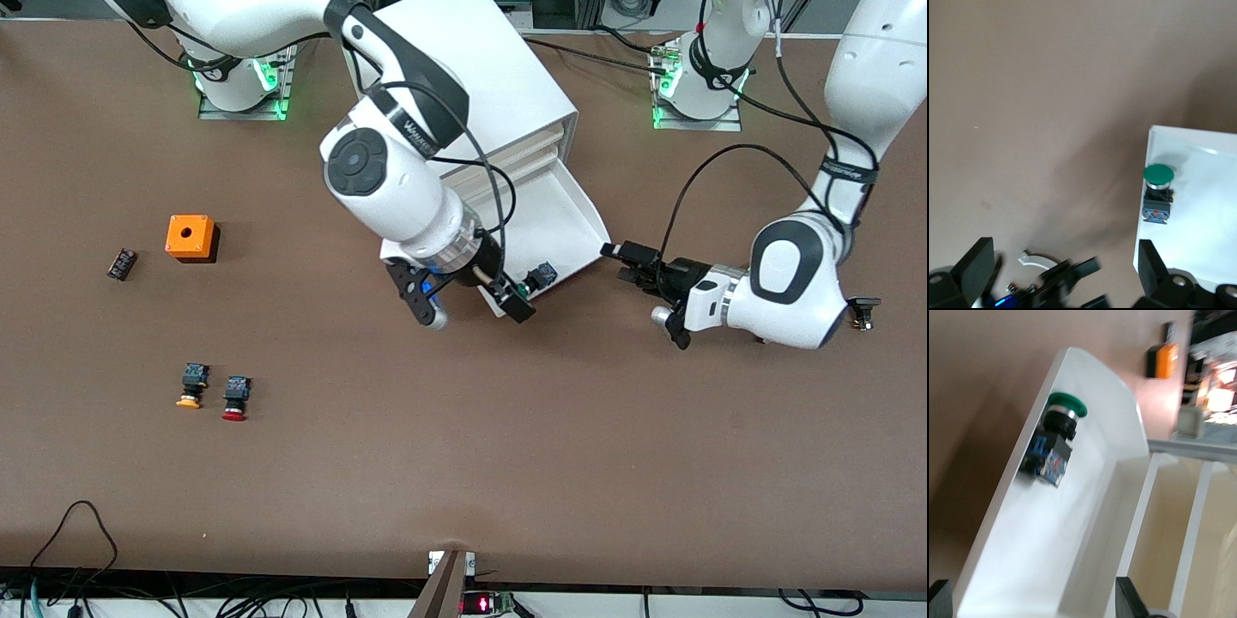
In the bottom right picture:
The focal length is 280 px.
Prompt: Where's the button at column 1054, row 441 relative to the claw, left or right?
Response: For the button at column 1054, row 441, it's right.

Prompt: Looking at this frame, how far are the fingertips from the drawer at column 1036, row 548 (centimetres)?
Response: Around 13.1 cm, I'd say.

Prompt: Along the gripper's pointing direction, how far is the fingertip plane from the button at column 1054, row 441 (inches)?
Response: 3.2 in more.

